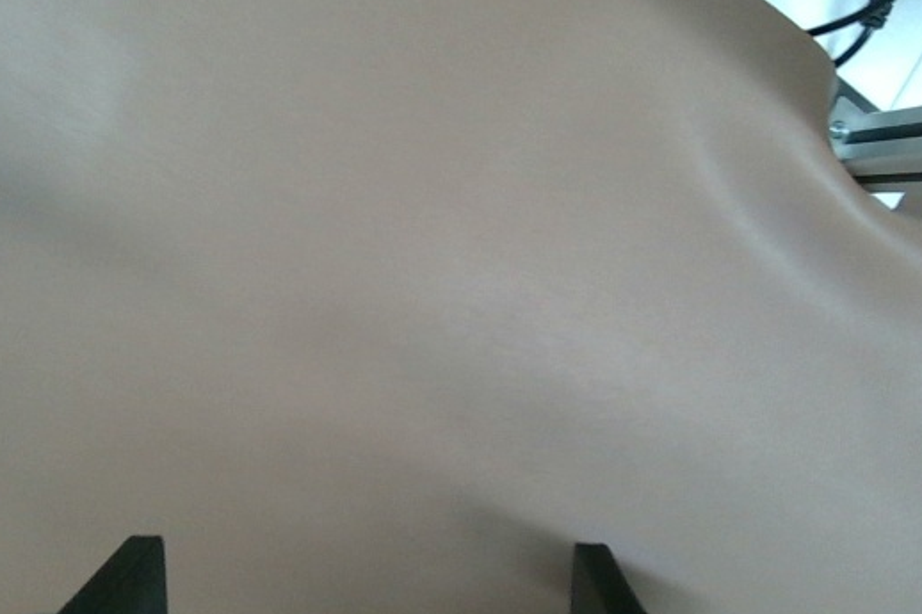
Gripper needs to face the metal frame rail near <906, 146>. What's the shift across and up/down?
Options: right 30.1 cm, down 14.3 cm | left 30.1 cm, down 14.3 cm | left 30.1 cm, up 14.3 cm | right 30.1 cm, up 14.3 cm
right 30.1 cm, up 14.3 cm
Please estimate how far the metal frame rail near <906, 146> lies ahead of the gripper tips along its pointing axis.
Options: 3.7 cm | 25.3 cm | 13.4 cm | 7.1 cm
25.3 cm
